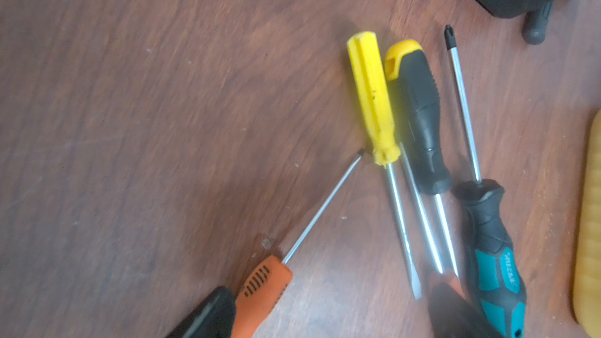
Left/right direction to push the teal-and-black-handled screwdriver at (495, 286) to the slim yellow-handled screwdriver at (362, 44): left.
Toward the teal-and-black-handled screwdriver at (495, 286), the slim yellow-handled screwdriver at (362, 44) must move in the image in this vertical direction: down.
